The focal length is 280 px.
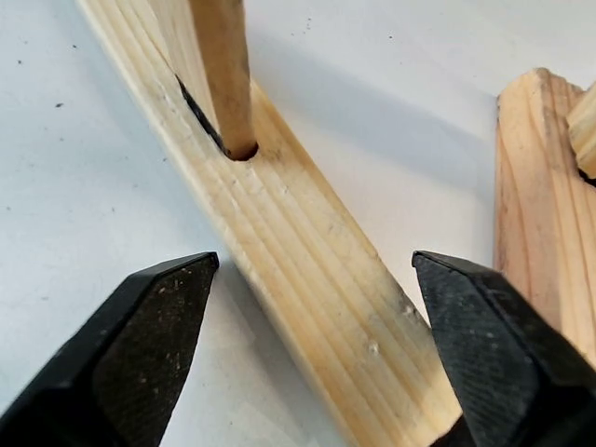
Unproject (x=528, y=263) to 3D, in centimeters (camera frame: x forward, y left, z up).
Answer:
(10.6, -8.3, -0.8)

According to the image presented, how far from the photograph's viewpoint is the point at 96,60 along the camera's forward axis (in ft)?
0.35

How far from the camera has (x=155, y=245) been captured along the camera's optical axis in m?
0.09

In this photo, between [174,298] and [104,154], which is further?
[104,154]

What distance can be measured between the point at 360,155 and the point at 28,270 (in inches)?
4.82

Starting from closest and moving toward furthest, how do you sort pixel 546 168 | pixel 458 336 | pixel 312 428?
pixel 458 336
pixel 312 428
pixel 546 168

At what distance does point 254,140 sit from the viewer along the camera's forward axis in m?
0.09

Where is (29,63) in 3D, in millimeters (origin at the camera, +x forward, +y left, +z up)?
(100, 101, 64)

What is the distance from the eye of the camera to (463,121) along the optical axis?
0.14 m

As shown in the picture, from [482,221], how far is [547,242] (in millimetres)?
26

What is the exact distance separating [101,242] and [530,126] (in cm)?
18.3

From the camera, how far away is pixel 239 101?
0.247 feet

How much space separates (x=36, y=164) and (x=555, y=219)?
18.0 centimetres

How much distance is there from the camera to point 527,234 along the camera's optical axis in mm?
112

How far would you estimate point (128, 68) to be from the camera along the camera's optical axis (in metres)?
0.10

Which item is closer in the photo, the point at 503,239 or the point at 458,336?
the point at 458,336

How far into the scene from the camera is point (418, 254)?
96mm

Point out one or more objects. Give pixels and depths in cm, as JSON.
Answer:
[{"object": "thin bar", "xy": [223, 74], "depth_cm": 6.5}, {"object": "loose leg", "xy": [307, 306], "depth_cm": 8.3}]
